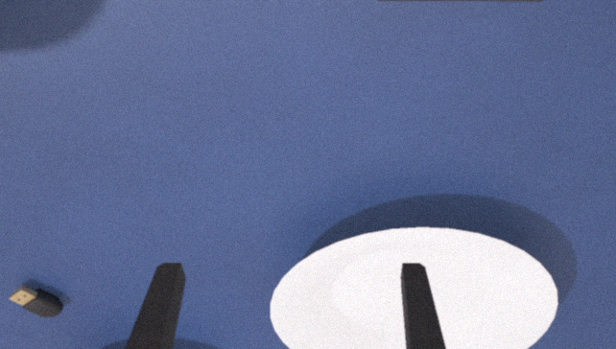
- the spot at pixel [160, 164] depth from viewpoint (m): 0.28
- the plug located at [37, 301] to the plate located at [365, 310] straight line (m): 0.19
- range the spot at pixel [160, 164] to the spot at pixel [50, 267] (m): 0.11
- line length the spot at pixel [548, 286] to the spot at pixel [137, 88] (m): 0.22
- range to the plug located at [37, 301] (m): 0.35
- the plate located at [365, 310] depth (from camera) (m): 0.35
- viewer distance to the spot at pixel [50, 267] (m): 0.34
